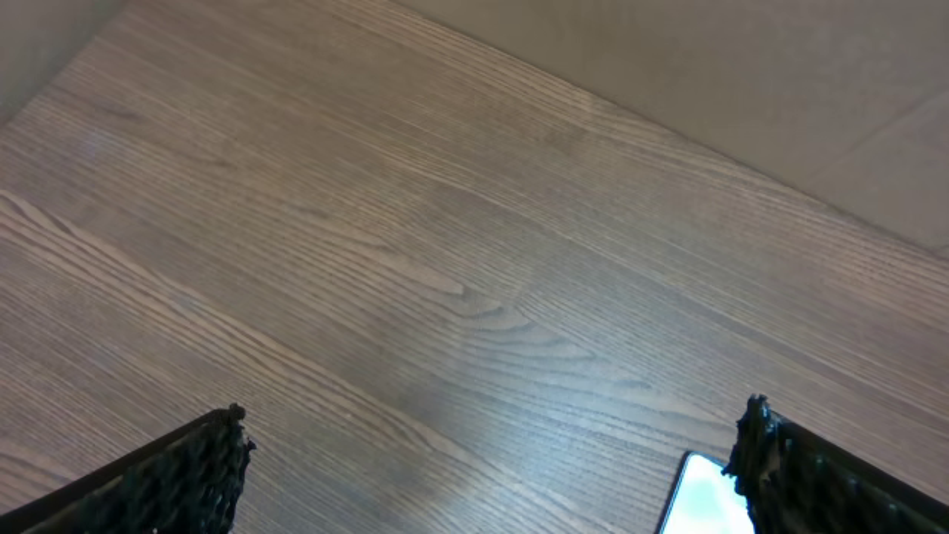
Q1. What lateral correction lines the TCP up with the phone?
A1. right 7.5 in

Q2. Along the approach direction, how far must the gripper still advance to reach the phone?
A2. 7.6 in

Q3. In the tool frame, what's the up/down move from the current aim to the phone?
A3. down 11.0 in

